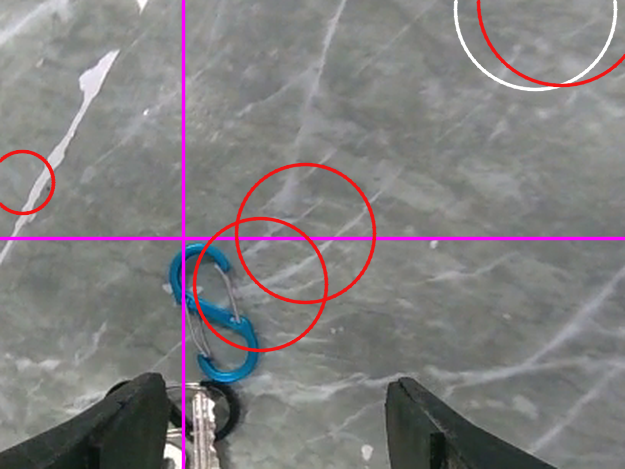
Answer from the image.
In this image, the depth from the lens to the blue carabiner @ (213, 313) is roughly 215 mm.
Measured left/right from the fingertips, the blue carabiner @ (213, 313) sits 28 mm left.
